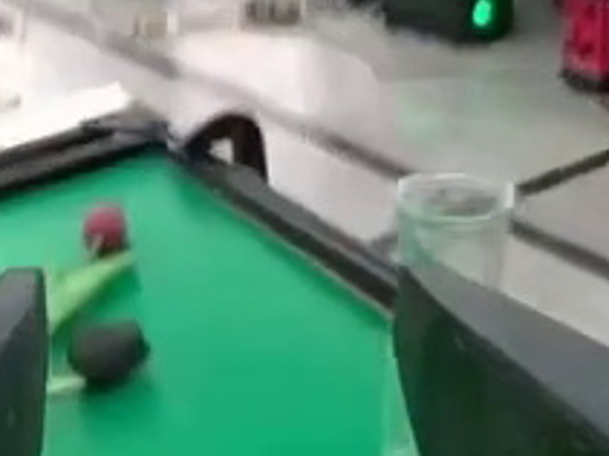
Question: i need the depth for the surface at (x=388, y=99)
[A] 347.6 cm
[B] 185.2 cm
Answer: [A] 347.6 cm

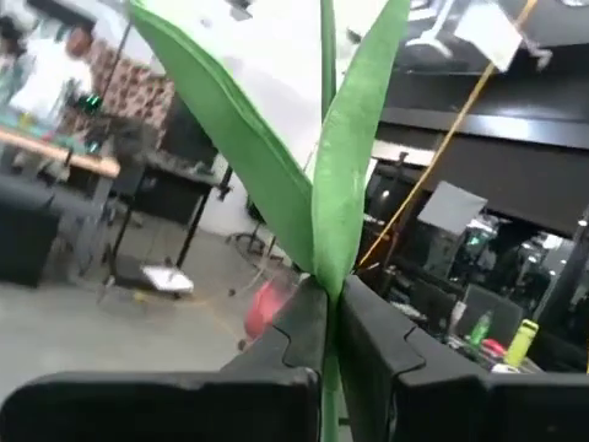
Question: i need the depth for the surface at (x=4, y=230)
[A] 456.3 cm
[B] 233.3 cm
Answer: [B] 233.3 cm

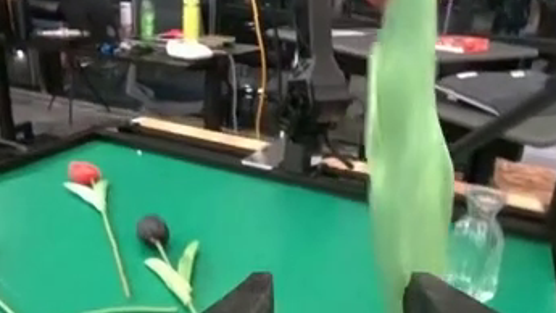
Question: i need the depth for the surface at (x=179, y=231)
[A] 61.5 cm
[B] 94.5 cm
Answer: [A] 61.5 cm

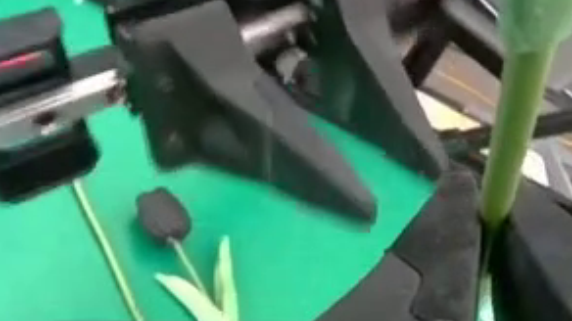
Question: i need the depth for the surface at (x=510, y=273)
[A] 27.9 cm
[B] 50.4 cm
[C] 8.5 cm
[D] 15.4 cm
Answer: [C] 8.5 cm

